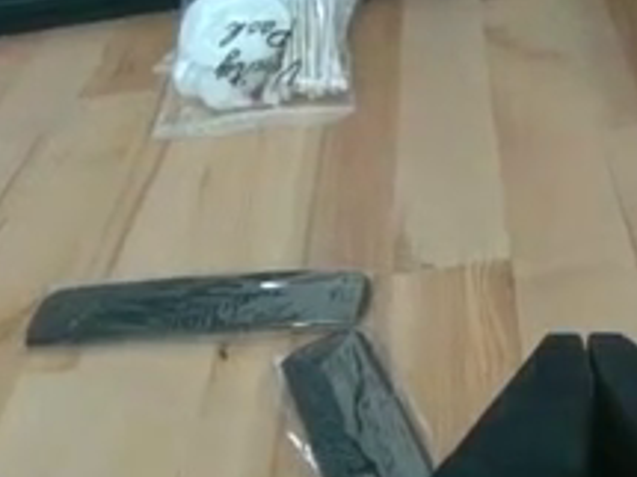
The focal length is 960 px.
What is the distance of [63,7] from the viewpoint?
0.636m

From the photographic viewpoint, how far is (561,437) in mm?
75

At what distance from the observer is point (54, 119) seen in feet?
1.729

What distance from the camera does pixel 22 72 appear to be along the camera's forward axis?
58.9 cm

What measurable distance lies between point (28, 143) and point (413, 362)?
27.3 cm

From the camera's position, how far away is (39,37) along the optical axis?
62.9 cm

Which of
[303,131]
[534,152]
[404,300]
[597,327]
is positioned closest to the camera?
[597,327]

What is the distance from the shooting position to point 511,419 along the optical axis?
0.079 metres

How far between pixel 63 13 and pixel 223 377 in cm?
37.7

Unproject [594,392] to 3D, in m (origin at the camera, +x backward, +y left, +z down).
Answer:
(-0.085, -0.025, 0.014)

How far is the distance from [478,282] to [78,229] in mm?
182

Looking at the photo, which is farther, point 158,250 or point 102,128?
point 102,128

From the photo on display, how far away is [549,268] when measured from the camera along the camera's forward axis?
337mm

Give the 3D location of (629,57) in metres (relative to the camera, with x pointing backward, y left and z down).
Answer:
(-0.445, -0.151, -0.088)

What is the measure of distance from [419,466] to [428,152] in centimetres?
17.5

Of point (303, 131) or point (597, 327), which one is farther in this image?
point (303, 131)

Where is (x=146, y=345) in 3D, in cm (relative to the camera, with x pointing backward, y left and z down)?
(-36.0, 5.8, 3.7)

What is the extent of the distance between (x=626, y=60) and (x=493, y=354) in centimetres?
20.3

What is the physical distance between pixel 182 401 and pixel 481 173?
0.500 feet

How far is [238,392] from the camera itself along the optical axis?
1.074 feet

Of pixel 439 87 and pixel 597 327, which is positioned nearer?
pixel 597 327

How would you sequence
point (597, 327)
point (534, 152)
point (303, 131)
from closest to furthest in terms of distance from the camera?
1. point (597, 327)
2. point (534, 152)
3. point (303, 131)

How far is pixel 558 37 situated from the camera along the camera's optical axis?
1.569 ft
